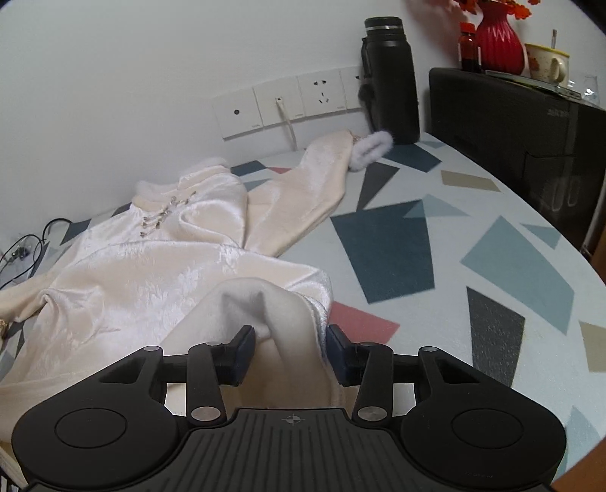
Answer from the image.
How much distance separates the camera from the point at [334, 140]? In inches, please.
16.4 in
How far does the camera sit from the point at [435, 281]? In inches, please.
8.3 in
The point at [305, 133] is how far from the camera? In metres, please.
0.520 m
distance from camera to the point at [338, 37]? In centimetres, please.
39.7 cm
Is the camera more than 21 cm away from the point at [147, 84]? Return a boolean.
true
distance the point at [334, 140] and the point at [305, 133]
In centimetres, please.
12.7 cm
